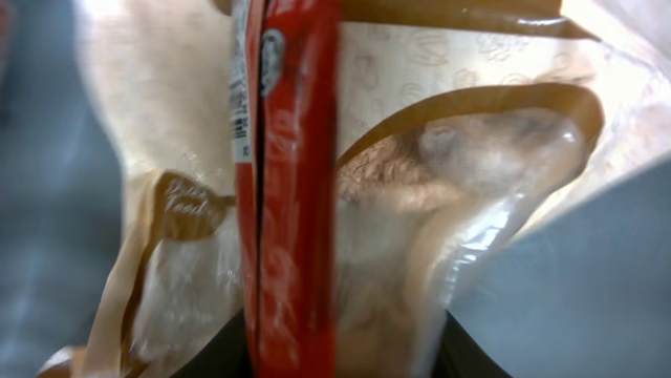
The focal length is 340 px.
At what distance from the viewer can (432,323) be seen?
75 millimetres

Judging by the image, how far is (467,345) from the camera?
68 millimetres

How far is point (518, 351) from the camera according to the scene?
0.341ft

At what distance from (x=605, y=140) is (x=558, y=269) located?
0.038m

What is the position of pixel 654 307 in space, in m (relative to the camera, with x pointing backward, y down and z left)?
(-0.101, 0.035, -0.095)

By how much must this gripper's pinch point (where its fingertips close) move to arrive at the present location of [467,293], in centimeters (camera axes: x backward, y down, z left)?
(-0.6, -0.3, -4.0)

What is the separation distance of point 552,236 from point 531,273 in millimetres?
12

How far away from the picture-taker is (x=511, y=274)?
0.100 metres

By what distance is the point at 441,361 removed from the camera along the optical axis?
62mm

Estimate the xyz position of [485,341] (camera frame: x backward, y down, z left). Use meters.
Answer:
(-0.103, 0.046, -0.046)

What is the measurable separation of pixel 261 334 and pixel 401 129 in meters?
0.062

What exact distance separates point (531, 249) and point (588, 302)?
0.026 metres

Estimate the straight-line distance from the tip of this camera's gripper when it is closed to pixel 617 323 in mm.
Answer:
86

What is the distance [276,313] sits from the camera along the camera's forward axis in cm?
6.2

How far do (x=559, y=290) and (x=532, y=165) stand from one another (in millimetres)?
40

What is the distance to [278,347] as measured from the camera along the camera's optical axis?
0.062m

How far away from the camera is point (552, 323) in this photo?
0.337 feet

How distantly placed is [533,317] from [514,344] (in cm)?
1.0

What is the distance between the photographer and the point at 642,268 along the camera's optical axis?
0.099m

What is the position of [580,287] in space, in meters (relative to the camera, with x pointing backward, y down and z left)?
(-0.100, 0.029, -0.072)
